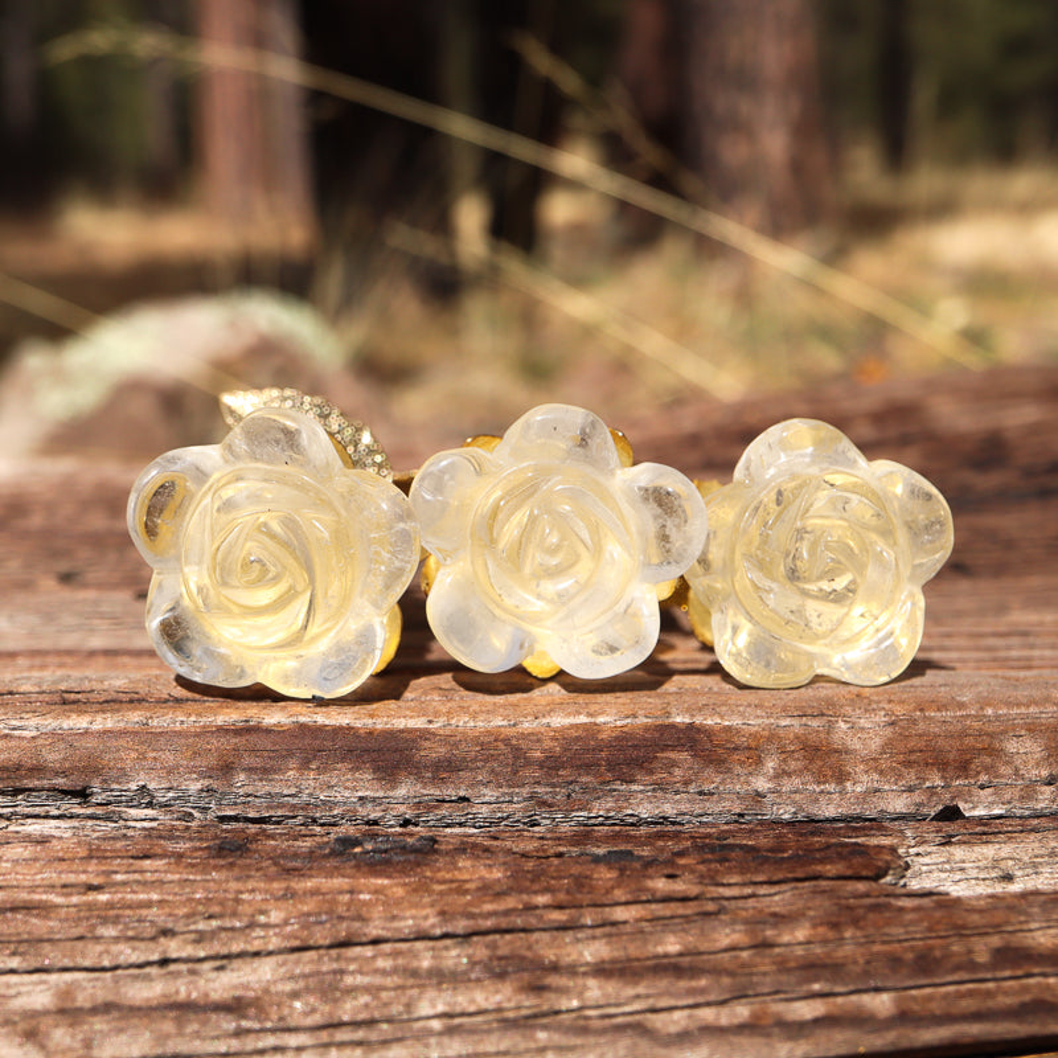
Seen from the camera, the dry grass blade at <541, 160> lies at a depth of 0.351 meters.
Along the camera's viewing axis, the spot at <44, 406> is 0.500 meters out.
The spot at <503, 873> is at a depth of 0.197 meters.
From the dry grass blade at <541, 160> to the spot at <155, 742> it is 0.181 meters.
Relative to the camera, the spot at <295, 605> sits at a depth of 0.215 meters.
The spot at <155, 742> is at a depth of 0.213 meters.
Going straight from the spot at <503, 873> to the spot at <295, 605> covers 0.045 meters.
